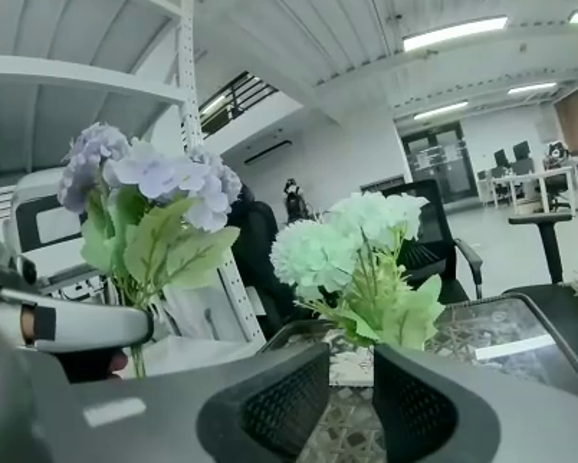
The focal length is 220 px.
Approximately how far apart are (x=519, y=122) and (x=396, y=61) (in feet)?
12.045

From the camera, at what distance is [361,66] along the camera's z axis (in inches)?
103.27

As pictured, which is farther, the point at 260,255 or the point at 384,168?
the point at 384,168

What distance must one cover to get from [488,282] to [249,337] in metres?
2.077

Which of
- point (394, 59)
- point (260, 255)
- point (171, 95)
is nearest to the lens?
point (171, 95)

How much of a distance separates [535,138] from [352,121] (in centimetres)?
430.0

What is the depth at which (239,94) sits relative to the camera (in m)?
3.972

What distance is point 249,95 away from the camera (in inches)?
152.27

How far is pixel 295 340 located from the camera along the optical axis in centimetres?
54.2

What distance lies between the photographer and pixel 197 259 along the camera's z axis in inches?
7.91

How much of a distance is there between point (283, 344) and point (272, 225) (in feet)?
1.825

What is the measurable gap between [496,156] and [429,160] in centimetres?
151.8

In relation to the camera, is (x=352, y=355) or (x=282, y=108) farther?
(x=282, y=108)

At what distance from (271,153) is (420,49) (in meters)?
3.455

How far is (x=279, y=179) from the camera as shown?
4.757 metres

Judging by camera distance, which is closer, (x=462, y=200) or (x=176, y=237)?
(x=176, y=237)

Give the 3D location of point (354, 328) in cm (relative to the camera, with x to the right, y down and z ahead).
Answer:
(5.1, 8.1, 16.4)

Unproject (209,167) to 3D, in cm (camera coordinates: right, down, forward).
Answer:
(-7.4, -5.7, 20.1)

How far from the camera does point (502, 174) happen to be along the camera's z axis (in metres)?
3.018

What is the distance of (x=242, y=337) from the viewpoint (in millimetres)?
720

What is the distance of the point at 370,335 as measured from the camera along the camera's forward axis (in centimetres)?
15.2

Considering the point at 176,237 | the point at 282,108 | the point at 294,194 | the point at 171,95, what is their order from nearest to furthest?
the point at 176,237, the point at 171,95, the point at 282,108, the point at 294,194

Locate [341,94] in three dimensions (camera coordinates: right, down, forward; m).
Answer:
(0.753, -2.299, 3.251)
